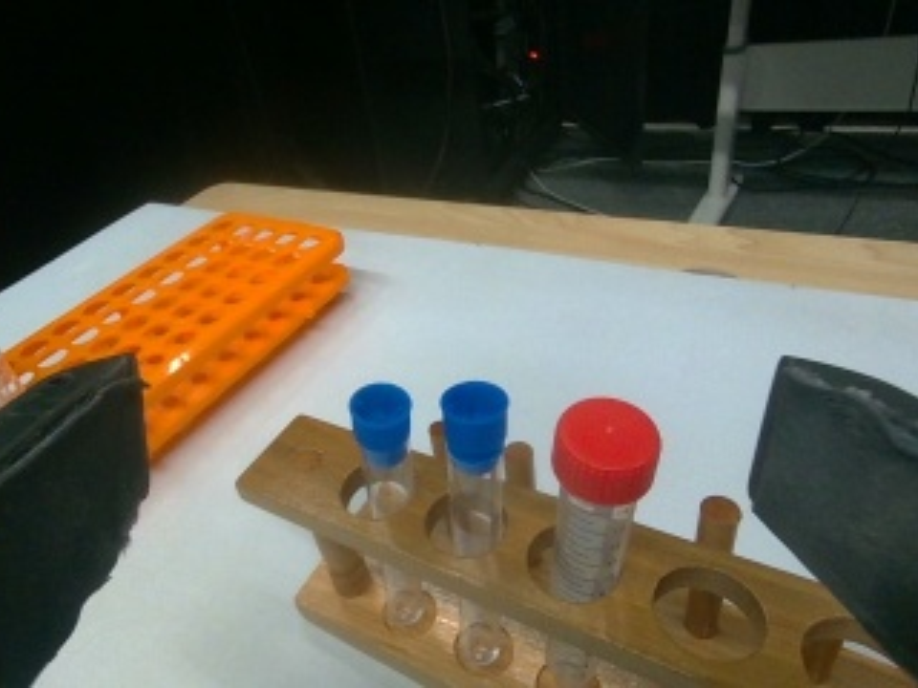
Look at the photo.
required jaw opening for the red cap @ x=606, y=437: 0.8 inches.
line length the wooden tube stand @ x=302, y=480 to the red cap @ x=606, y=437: 4.0 inches.
